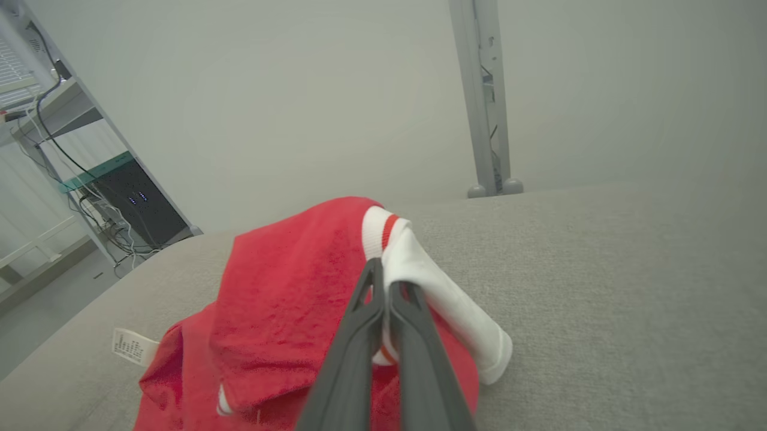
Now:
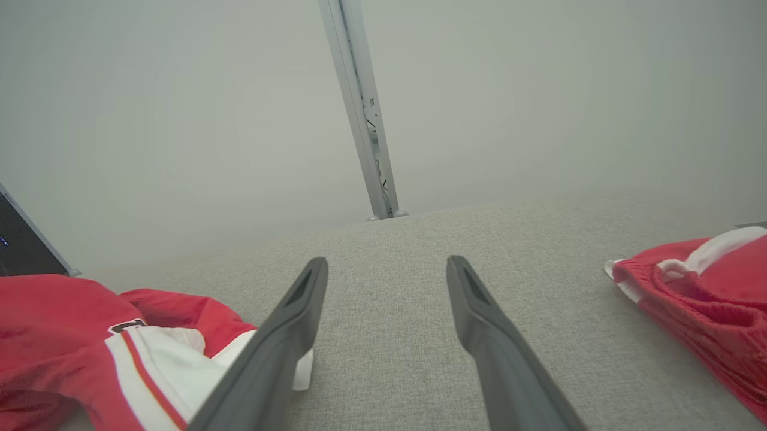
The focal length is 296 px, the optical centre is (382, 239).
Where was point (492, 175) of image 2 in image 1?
[650, 134]
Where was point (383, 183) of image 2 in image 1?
[494, 145]
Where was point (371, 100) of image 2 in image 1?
[490, 39]
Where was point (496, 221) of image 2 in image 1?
[695, 213]
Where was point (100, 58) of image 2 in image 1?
[201, 17]
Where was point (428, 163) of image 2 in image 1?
[558, 119]
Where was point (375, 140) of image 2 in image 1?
[490, 91]
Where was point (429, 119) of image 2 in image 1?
[569, 59]
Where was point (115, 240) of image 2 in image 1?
[226, 201]
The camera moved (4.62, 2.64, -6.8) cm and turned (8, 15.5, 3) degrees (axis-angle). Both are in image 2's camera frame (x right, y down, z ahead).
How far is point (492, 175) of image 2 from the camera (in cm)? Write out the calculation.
Same point in image 1: (650, 134)
Lens distortion: too large to triangulate
Estimated depth ≈ 68.3 cm
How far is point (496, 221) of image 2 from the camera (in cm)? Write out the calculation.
Same point in image 1: (695, 213)
Lens distortion: too large to triangulate
Estimated depth ≈ 36.2 cm
